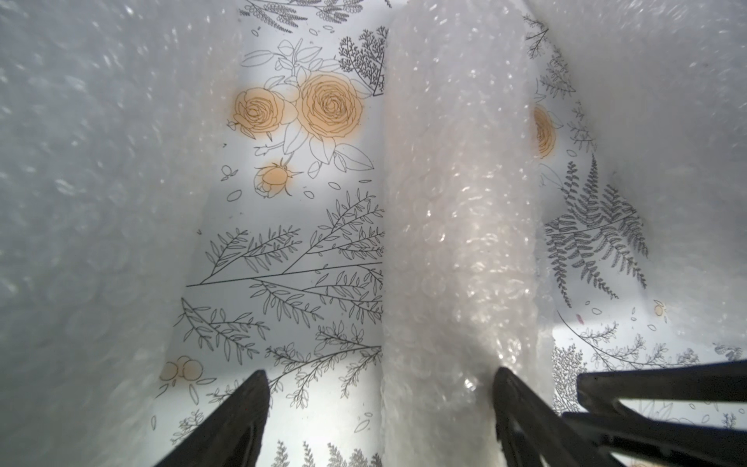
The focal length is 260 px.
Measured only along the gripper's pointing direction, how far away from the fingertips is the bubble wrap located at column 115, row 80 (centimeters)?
3.1cm
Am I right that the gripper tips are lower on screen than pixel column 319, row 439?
no
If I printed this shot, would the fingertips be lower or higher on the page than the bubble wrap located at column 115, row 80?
lower
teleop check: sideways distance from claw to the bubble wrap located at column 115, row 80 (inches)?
left by 3.2in
